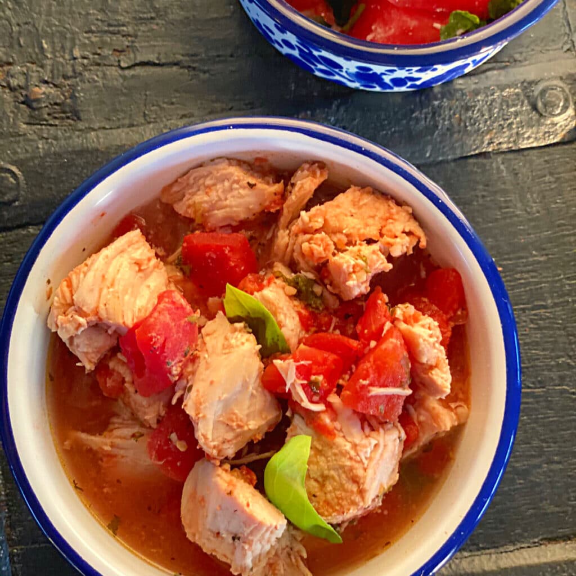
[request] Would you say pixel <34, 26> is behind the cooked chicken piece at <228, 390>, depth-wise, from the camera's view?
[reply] Yes.
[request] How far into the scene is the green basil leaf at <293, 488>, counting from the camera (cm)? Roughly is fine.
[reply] About 27 cm.
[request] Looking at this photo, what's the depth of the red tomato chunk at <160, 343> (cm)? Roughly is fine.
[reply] About 27 cm.
